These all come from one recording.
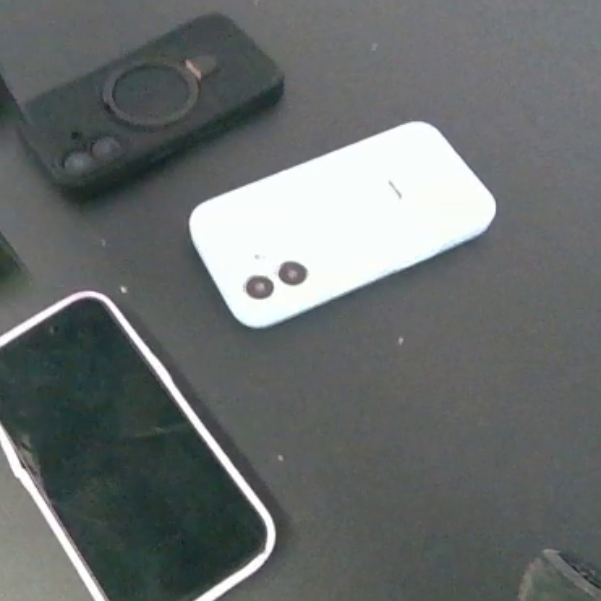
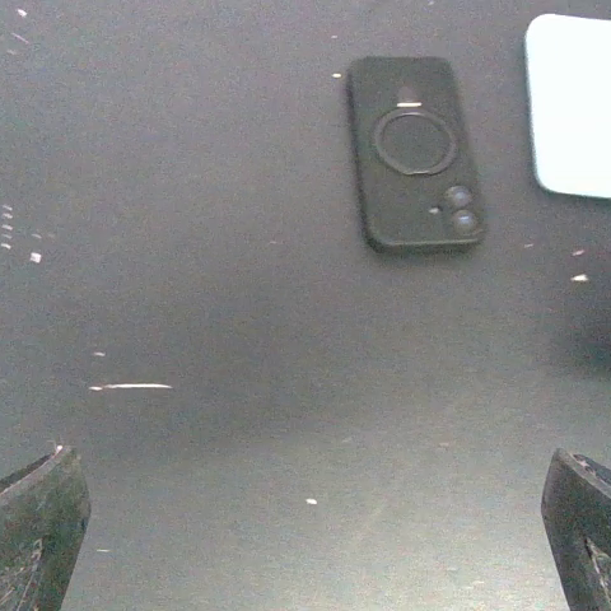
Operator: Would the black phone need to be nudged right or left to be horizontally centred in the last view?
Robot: left
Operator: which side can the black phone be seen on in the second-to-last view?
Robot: left
